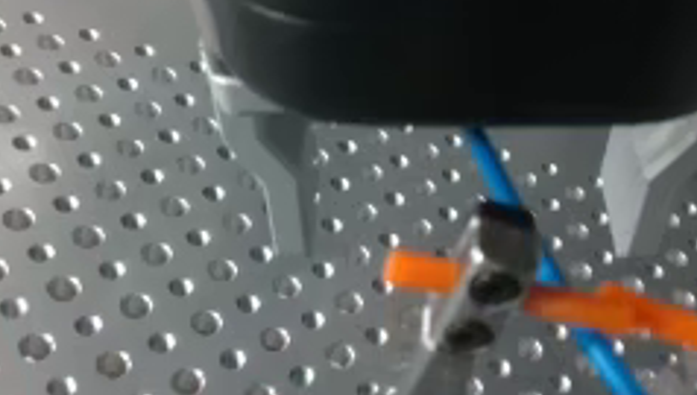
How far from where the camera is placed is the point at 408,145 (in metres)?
0.330

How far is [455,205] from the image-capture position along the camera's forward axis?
1.034 ft

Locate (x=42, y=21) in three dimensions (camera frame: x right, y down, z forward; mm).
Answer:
(-109, -63, 327)

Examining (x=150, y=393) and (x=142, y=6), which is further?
(x=142, y=6)

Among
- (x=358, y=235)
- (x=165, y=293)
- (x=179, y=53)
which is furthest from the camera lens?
(x=179, y=53)

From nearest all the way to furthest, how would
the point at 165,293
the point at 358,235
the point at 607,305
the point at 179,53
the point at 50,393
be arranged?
the point at 607,305 < the point at 50,393 < the point at 165,293 < the point at 358,235 < the point at 179,53

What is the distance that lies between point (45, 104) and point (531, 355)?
180mm

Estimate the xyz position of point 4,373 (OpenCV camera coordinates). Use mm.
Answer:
(-88, 45, 234)

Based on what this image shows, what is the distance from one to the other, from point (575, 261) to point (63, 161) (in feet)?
0.574

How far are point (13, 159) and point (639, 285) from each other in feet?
0.703

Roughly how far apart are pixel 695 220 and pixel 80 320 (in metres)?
0.231

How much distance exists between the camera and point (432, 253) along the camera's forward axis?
0.976 ft

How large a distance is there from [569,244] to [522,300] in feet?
0.822

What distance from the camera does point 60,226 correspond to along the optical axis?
0.268m

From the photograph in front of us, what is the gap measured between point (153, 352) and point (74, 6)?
15.1 cm

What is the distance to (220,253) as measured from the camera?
27.6 cm

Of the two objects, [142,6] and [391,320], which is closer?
[391,320]

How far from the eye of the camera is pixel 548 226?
12.61 inches

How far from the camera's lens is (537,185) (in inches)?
13.14

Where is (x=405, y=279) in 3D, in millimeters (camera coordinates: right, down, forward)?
(5, 7, 78)

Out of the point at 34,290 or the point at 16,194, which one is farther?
the point at 16,194

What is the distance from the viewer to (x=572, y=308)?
78 millimetres

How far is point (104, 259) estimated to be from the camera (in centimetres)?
26.5
